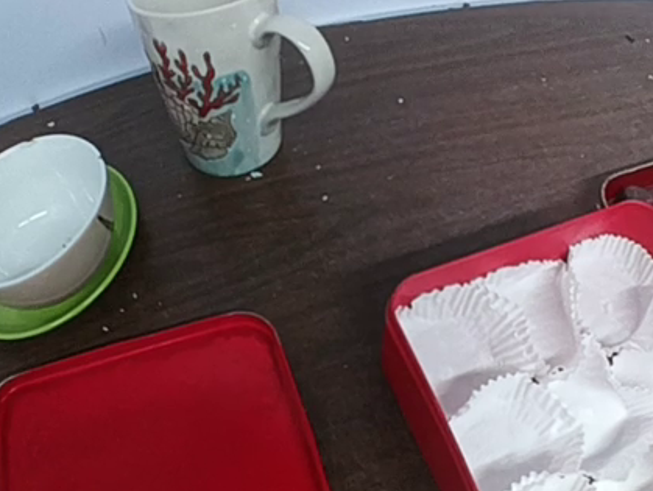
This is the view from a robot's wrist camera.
Compute the depth of the point at column 345, row 454 in camera coordinates.
A. 11.9 centimeters
B. 5.5 centimeters
C. 55.5 centimeters
D. 25.7 centimeters
-> D
is the point at column 628, row 35 further away than 20 centimeters from cam
A. No
B. Yes
-> B
What is the direct line distance between the point at column 641, row 239 and the point at column 290, row 457?
A. 24.7 centimeters
B. 71.9 centimeters
C. 42.1 centimeters
D. 122.7 centimeters
-> A
How far do you reckon the point at column 415, row 301 is from the point at column 412, row 388?
A. 9.7 centimeters
B. 5.3 centimeters
C. 17.9 centimeters
D. 32.8 centimeters
-> B
